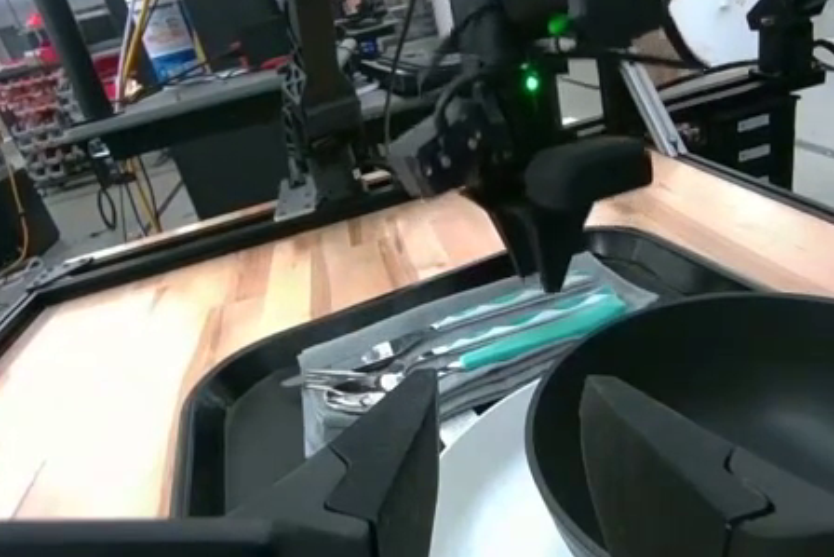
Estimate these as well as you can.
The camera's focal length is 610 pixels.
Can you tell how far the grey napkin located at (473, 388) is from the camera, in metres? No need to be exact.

0.35

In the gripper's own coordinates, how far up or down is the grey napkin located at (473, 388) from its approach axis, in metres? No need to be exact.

0.12 down

